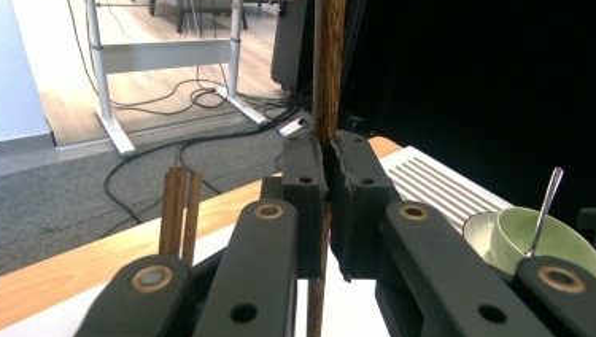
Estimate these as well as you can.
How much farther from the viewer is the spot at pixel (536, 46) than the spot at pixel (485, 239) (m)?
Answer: 0.62 metres
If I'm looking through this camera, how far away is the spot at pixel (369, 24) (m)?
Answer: 1.58 metres
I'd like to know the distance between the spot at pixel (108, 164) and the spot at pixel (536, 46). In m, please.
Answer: 1.72 metres
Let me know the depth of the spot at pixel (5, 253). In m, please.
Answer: 1.09 metres
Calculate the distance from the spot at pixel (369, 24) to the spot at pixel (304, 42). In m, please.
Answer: 0.40 metres
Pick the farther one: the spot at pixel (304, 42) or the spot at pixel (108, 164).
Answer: the spot at pixel (304, 42)
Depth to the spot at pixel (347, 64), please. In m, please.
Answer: 1.68 metres
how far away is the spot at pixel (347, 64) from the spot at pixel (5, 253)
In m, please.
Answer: 1.52 metres
